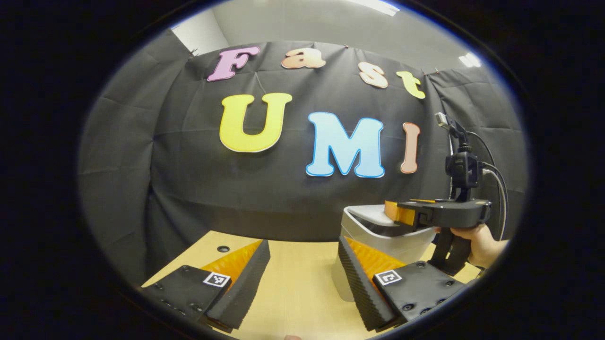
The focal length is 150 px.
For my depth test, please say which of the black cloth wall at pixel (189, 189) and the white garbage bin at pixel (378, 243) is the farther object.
black cloth wall

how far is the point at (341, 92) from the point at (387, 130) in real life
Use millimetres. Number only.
337

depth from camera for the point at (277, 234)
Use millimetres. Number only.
709

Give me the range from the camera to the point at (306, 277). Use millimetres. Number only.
423

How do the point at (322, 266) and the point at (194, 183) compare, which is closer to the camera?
point at (322, 266)

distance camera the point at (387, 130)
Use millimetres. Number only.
693

